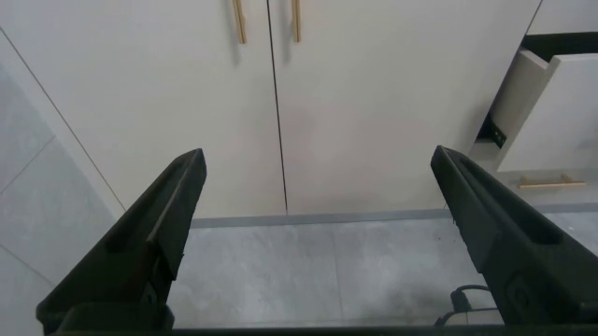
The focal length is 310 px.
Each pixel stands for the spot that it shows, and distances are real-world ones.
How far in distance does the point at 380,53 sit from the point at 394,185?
32.7cm

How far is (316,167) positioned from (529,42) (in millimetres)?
431

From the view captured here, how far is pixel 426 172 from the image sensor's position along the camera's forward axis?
68.1 centimetres

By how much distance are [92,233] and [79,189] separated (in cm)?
10.2

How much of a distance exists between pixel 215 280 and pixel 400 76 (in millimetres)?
628

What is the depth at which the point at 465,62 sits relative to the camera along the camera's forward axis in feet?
1.652

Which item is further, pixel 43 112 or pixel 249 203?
pixel 249 203

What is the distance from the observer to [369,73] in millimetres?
509

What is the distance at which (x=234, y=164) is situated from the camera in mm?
636

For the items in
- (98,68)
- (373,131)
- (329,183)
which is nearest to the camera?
(98,68)

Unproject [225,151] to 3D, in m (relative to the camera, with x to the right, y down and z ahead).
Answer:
(-0.141, -0.039, 0.611)

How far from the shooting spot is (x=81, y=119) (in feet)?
1.784

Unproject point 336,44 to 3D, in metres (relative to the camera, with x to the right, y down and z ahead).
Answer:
(0.063, -0.198, 0.473)

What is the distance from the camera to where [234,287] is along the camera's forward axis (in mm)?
748

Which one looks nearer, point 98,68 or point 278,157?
point 98,68

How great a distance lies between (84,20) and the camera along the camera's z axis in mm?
432

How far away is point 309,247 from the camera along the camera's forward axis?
0.815 m

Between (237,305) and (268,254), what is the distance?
0.147 m

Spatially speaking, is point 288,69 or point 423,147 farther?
point 423,147

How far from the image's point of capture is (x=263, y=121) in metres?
0.567

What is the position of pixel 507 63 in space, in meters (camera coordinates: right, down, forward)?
(0.359, -0.182, 0.509)

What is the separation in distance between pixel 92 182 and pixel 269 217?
1.379 ft

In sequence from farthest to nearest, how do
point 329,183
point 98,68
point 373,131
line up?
point 329,183
point 373,131
point 98,68
